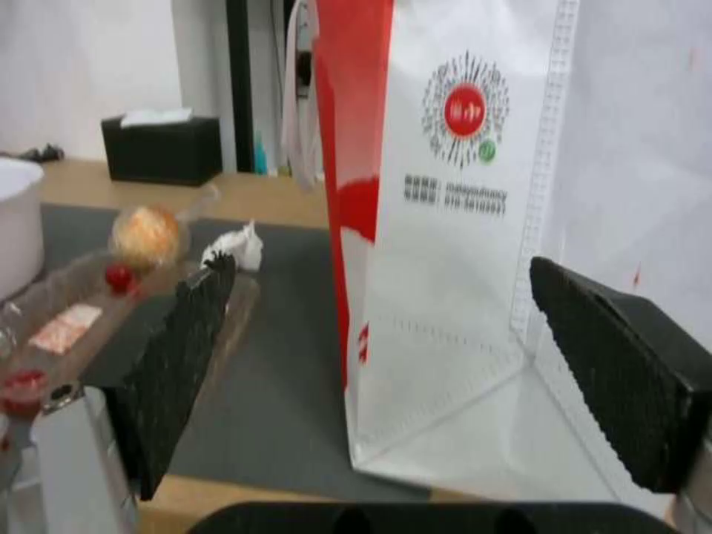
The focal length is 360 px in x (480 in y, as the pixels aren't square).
the depth at the bag seen at (460, 222)? A rough figure will do. Don't use digits.
two hundred ten millimetres

Any idea how far the bag seen at (460, 222) is from pixel (328, 61)? A rough figure will do. Don't use digits.
one hundred twenty-six millimetres

Is pixel (329, 129) more distant from the camera than 500 millimetres?
no

Can you tell how far pixel (486, 308) is from the camera? A rough figure will do. Don't use digits.
two hundred fourteen millimetres

Could you estimate how far pixel (307, 179) is from the camera? A rough figure will do. Don't use digits.
three hundred forty-eight millimetres

Quick one: depth of pixel (308, 458)? A rough figure will do. Don't use digits.
two hundred seventy-eight millimetres

